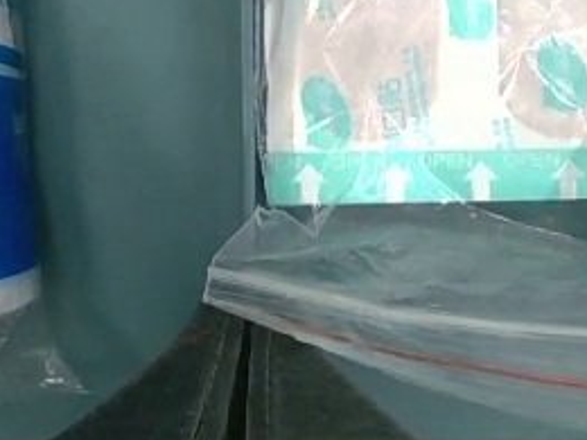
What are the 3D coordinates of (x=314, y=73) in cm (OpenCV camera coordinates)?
(0.3, -2.3, 13.6)

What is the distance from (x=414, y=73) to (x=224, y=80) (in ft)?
0.102

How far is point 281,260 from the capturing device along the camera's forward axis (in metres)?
0.133

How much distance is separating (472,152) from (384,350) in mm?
34

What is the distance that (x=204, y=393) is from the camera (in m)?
0.094

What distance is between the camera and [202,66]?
145mm

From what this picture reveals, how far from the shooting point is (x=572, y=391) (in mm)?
133

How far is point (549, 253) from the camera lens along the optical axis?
14.1 cm

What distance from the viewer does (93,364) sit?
150 mm

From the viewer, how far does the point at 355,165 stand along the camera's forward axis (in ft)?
0.453

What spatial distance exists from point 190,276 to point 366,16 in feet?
0.169

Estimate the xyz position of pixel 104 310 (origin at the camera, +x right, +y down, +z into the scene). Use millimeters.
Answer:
(-32, 15, 149)

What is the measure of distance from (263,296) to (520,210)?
4.5cm

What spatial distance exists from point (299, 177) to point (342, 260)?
0.047 ft

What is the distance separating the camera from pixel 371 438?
81mm

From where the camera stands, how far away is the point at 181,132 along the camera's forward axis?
0.146 m

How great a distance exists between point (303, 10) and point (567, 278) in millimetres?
58

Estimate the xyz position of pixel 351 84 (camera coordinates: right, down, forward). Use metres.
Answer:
(0.009, -0.021, 0.137)
